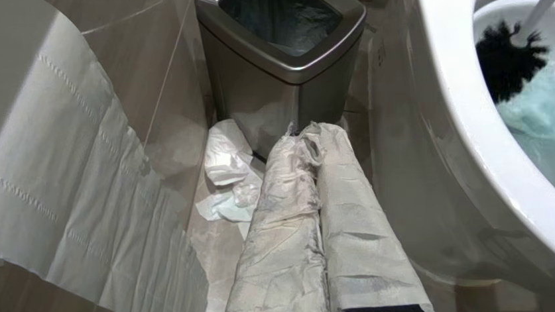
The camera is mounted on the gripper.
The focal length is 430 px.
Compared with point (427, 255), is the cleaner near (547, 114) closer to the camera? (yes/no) yes
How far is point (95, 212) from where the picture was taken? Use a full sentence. Point (95, 212) has a depth from the camera of 22.7 centimeters.
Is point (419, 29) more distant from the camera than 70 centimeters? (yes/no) no
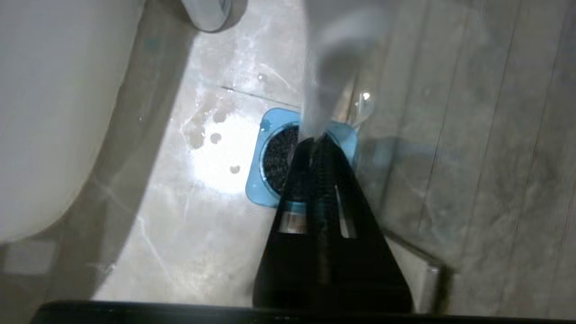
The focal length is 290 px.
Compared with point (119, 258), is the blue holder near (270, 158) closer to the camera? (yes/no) yes
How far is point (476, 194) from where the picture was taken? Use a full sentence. Point (476, 194) has a depth from the camera of 47.0 centimeters.
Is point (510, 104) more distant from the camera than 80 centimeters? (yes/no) no
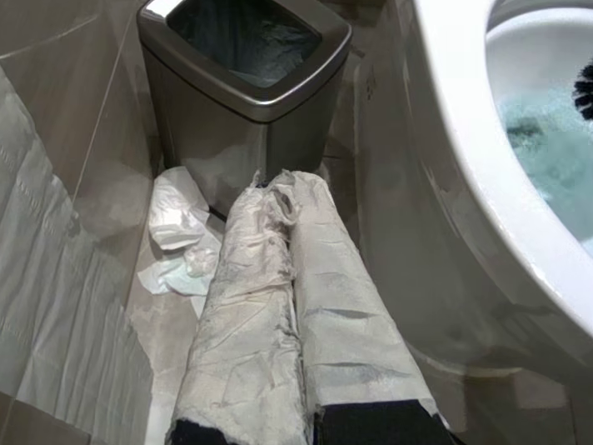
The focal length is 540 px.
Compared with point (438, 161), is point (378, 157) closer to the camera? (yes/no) no
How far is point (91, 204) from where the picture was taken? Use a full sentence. Point (91, 204) has a depth from the camera of 57.9 centimeters.
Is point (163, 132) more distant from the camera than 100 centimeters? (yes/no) no
